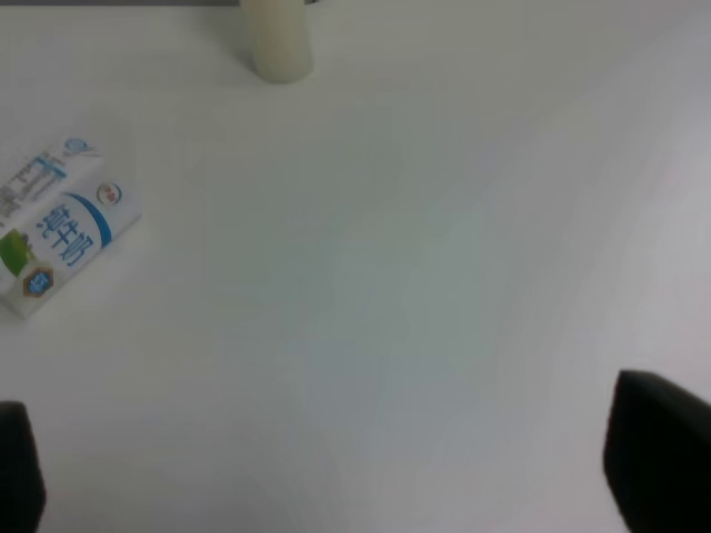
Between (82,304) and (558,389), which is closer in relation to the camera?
(558,389)

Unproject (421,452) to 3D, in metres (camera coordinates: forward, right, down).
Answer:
(0.371, 0.032, 0.093)

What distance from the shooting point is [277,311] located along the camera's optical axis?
1.406 ft

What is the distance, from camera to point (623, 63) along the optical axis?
52.9cm

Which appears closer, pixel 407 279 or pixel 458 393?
pixel 458 393

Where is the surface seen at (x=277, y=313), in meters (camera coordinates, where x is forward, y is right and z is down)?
(0.428, -0.053, 0.021)

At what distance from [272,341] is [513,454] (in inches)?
6.11

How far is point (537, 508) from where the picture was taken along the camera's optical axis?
35.0 cm

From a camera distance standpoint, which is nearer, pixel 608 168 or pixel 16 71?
pixel 608 168

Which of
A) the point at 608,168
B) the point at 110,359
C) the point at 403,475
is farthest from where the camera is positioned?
the point at 608,168

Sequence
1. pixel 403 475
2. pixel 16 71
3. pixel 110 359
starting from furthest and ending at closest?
pixel 16 71
pixel 110 359
pixel 403 475

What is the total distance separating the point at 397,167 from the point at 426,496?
0.235 m

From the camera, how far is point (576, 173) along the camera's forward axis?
1.547 ft

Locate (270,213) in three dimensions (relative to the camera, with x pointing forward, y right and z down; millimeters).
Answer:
(474, -64, -47)

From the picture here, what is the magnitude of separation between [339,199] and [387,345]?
122mm

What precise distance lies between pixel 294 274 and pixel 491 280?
126 millimetres

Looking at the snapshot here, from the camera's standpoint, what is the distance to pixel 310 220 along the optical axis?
468 millimetres

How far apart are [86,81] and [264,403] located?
1.121ft

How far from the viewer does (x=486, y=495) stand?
1.166 ft

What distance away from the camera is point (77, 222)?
438mm

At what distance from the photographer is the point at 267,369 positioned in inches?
16.00

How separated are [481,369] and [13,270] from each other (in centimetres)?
28.6

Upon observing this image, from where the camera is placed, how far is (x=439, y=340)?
1.338 feet
